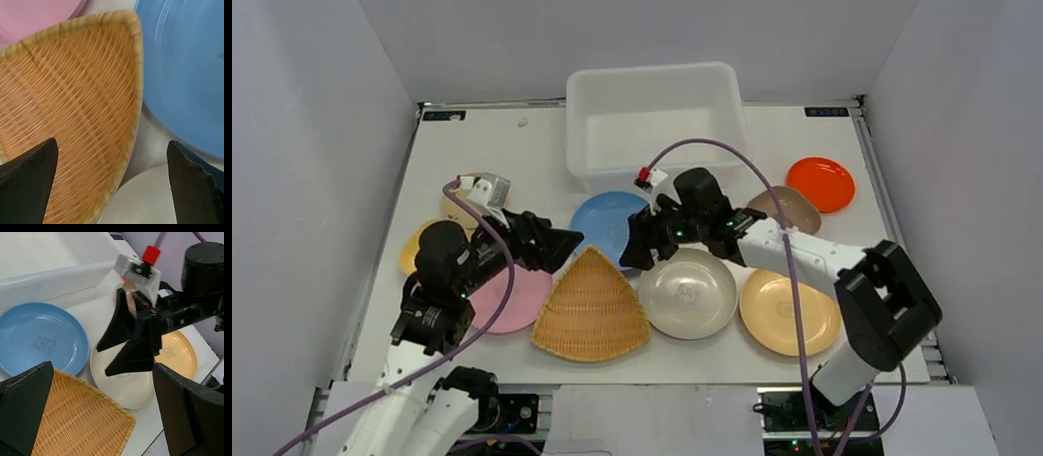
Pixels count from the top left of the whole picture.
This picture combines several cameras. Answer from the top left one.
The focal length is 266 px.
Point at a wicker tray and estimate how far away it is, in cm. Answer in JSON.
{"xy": [68, 106], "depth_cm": 28.7}
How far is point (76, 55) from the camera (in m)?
0.267
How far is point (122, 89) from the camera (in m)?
0.238
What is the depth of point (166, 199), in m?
0.241
